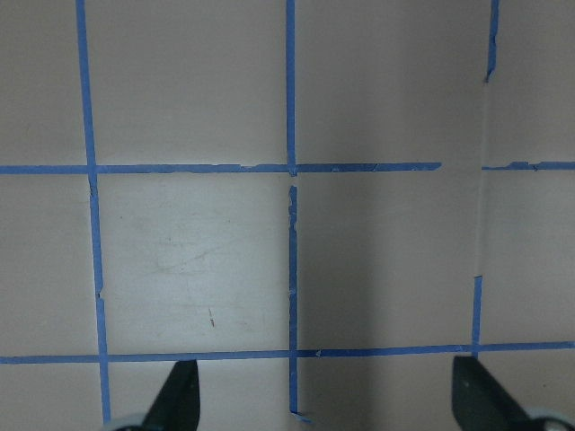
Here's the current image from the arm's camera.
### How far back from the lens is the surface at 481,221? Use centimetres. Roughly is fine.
53 centimeters.

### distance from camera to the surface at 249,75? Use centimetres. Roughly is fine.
49 centimeters.

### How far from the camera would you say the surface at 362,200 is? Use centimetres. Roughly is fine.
52 centimeters.

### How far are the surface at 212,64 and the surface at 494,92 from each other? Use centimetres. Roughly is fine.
34 centimeters.

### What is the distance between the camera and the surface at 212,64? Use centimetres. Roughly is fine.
48 centimeters.

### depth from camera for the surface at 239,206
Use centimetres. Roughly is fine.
51 centimeters.

